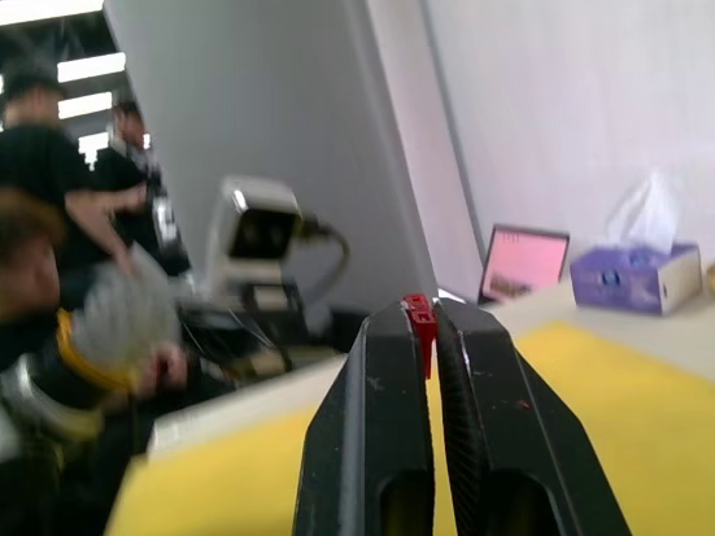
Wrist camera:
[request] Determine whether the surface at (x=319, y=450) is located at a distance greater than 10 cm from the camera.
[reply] No
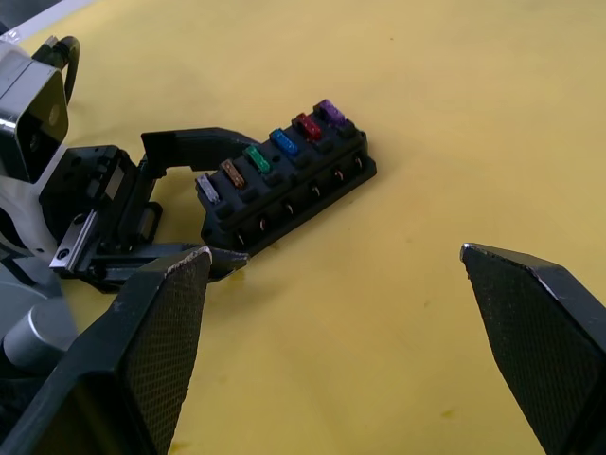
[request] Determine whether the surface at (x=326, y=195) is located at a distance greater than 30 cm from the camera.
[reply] No
